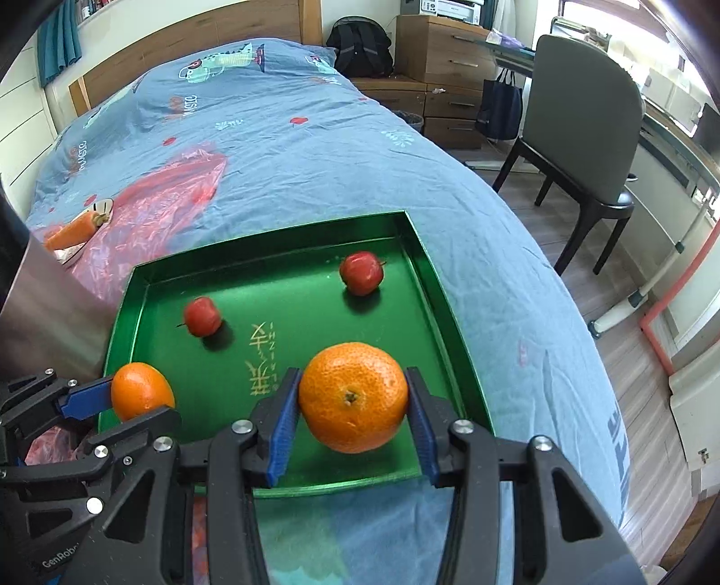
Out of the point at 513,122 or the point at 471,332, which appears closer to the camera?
the point at 471,332

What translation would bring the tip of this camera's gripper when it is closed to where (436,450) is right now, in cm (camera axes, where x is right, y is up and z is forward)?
(2.3, -0.7, -6.0)

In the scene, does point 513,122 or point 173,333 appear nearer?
point 173,333

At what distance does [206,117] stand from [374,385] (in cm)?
88.5

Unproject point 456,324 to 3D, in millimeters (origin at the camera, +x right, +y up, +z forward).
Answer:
(72, -16, 182)

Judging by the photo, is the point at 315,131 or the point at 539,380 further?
the point at 315,131

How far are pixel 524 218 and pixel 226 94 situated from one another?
1.360 meters

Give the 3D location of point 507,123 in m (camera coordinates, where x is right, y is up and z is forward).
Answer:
(0.826, 0.949, 1.069)

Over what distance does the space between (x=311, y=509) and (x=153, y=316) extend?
0.770 ft

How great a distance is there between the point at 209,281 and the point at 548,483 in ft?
0.958

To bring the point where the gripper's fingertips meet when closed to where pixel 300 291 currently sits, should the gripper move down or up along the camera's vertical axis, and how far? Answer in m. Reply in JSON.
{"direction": "up", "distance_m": 0.045}

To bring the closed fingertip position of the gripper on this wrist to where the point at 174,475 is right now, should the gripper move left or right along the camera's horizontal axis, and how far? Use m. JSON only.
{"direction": "left", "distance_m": 0.050}

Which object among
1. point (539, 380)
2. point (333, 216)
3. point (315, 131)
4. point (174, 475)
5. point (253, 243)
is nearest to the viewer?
point (174, 475)

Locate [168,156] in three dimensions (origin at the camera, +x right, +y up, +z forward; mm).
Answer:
(-410, 325, 457)

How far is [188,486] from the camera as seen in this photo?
0.202ft

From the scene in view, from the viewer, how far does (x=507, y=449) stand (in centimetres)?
6.7

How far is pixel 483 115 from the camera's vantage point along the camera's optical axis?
1.066 m

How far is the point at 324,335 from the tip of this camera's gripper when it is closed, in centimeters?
9.1

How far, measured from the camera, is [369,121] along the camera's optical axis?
0.494 m

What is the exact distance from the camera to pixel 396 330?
0.216m

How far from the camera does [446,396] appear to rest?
18.3 centimetres

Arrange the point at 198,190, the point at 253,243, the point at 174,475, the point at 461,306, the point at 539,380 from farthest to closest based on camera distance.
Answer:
1. the point at 198,190
2. the point at 253,243
3. the point at 461,306
4. the point at 539,380
5. the point at 174,475

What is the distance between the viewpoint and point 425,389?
98 mm

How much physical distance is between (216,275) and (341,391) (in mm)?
217

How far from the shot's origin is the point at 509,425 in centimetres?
16.0

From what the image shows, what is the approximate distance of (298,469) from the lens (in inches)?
6.27

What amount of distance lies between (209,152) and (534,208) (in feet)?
4.588
